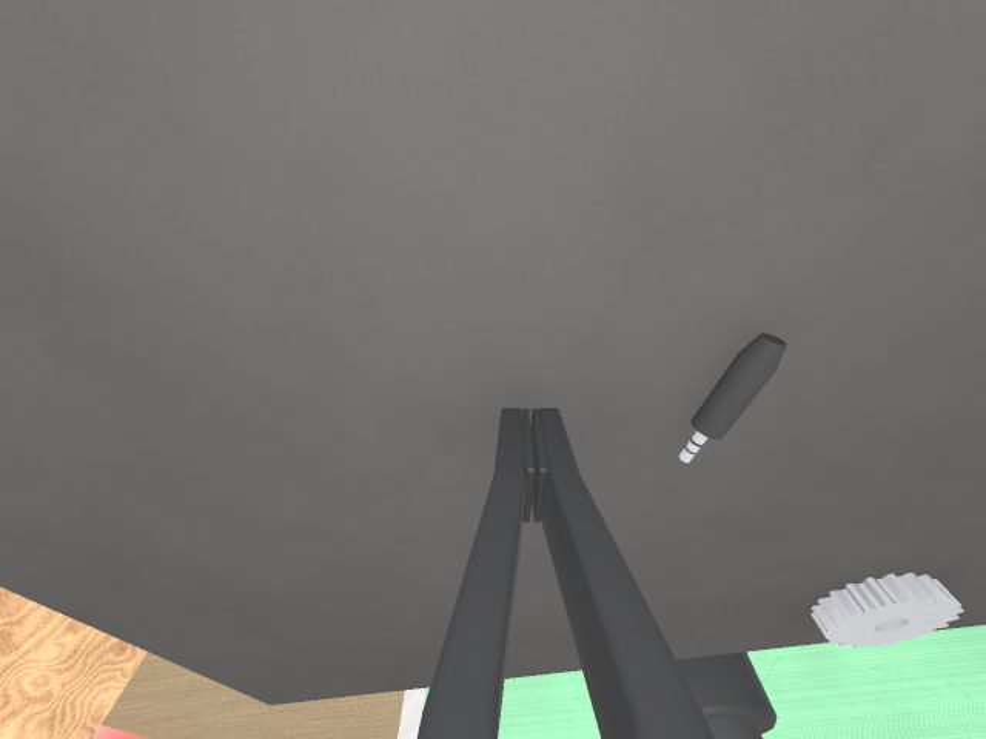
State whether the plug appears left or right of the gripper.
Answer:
right
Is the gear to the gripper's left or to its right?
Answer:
right
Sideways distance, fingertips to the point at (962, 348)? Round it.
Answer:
right: 12 centimetres
